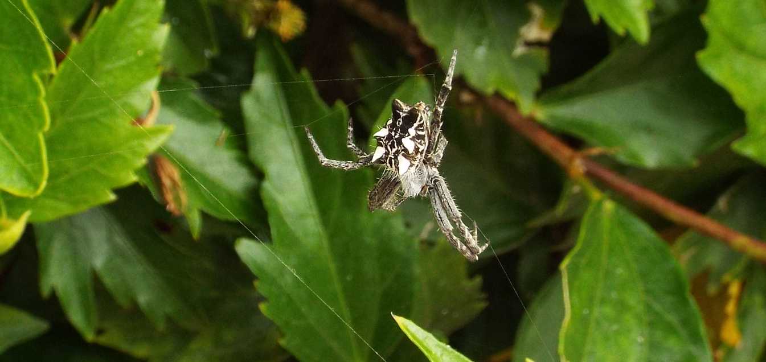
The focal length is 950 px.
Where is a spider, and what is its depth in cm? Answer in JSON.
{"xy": [413, 164], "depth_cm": 12.2}
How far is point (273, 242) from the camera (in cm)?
11.2
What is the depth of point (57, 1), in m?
0.109
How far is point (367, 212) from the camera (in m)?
0.119
